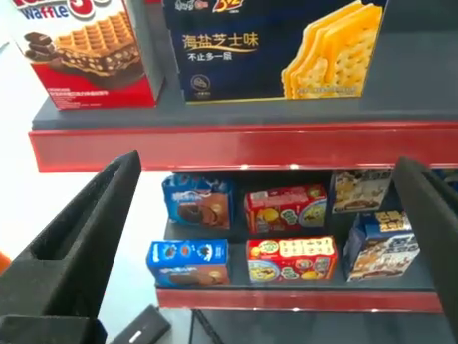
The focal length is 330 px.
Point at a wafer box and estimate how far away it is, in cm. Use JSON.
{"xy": [83, 39], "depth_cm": 23.5}
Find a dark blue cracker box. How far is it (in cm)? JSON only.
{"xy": [186, 263], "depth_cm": 50.2}
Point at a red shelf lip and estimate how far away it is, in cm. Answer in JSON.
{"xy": [447, 144], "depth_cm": 26.7}
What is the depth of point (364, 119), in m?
0.262
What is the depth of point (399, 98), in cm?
27.1
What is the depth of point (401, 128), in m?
0.259
